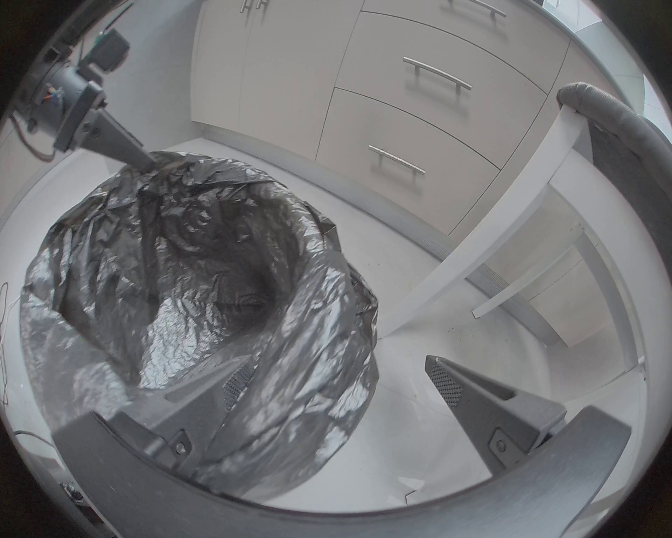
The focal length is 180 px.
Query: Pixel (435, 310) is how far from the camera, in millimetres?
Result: 437 millimetres
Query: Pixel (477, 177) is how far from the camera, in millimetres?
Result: 333 millimetres
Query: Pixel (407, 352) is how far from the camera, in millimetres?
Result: 346 millimetres
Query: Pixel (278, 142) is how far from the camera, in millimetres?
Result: 516 millimetres
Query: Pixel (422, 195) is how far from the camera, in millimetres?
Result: 433 millimetres
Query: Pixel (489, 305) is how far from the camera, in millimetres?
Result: 418 millimetres
